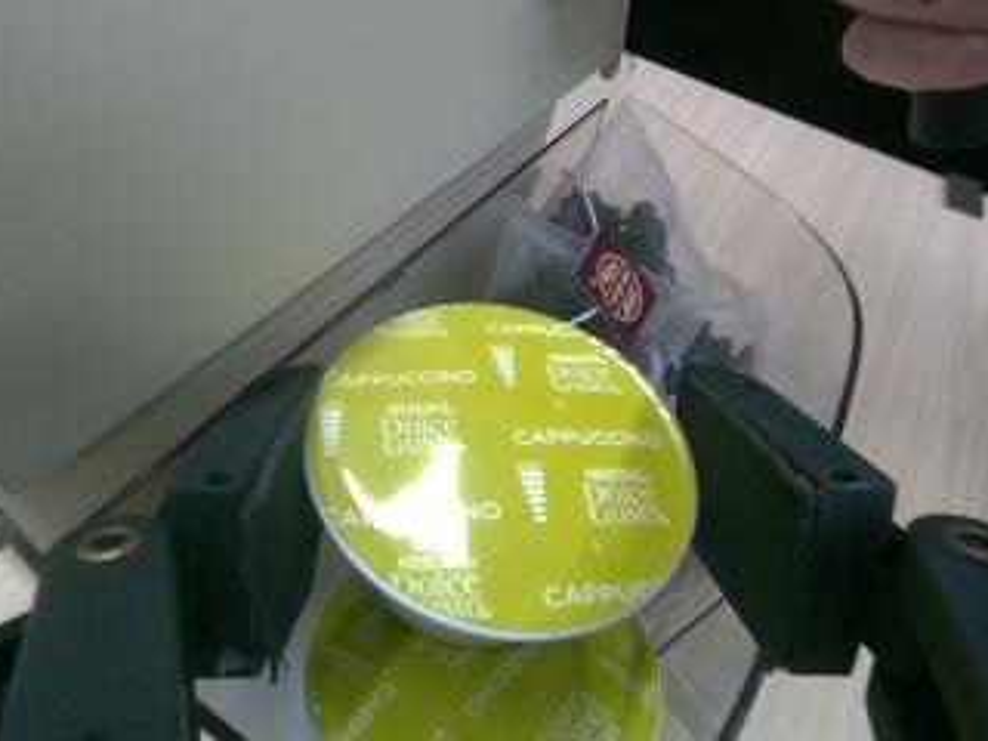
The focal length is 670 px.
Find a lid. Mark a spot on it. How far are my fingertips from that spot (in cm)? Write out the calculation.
Where the fingertips would meet: at (492, 415), depth ≈ 11.4 cm
Lid: at (501, 470), depth ≈ 7.9 cm
Forward = object depth − fingertip depth = 7.9 − 11.4 = -3.5 cm
Right of the fingertips ≈ -0.2 cm
Down from the fingertips ≈ 0.4 cm
Straight-line distance = √(forward² + right² + down²) = √((-3.5)² + (-0.2)² + 0.4²) = 3.5 cm
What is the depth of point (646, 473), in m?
0.082
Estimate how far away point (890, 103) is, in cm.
44.4
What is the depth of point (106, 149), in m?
0.067
